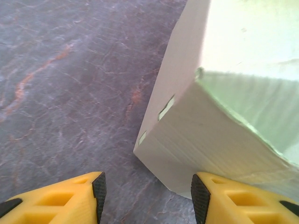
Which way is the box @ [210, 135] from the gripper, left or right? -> Right, that's it.
